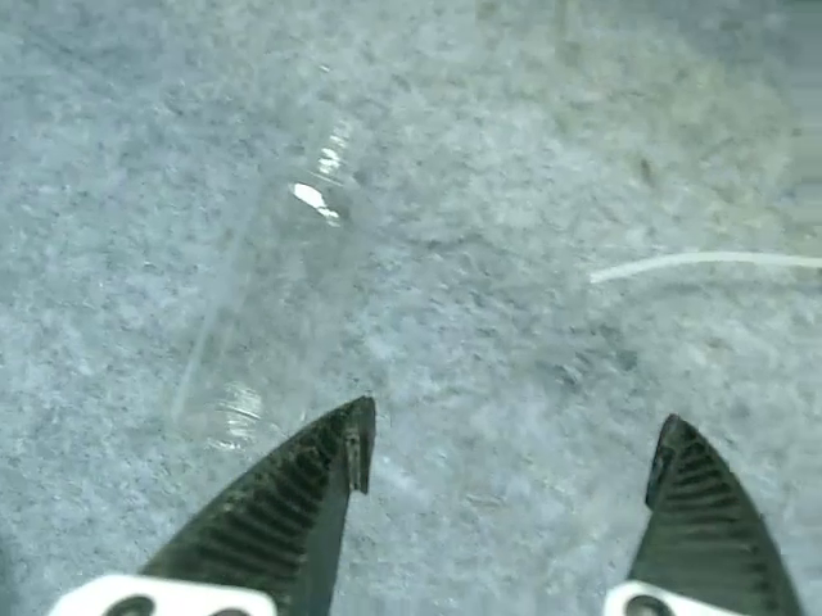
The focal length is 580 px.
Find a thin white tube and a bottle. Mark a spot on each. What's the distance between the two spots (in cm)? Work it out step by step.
Thin white tube: pixel (626, 270), depth ≈ 20.3 cm
Bottle: pixel (272, 324), depth ≈ 21.6 cm
Offset across the image ≈ 12.9 cm
Depth offset = 21.6 - 20.3 = 1.3 cm
Distance = sqrt(offset across the image^2 + depth offset^2) = sqrt(12.9^2 + 1.3^2) = 13.0 cm
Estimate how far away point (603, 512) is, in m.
0.202
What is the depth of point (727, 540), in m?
0.086
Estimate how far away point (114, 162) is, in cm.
22.5
